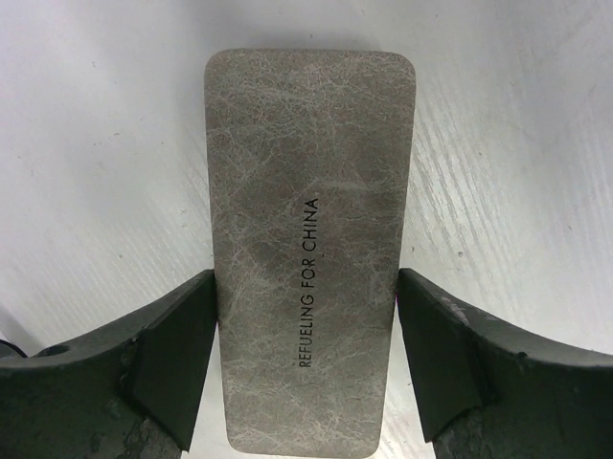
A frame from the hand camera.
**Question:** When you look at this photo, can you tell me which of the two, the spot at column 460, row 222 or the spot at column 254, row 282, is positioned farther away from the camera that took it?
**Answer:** The spot at column 460, row 222

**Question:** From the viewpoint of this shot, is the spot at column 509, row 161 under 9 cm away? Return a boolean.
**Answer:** False

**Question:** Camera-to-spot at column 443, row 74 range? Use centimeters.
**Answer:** About 13.9 cm

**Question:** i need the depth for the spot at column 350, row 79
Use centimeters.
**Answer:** About 11.0 cm

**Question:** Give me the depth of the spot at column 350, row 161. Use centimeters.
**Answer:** About 11.7 cm

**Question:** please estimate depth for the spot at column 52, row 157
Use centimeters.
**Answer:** About 15.5 cm

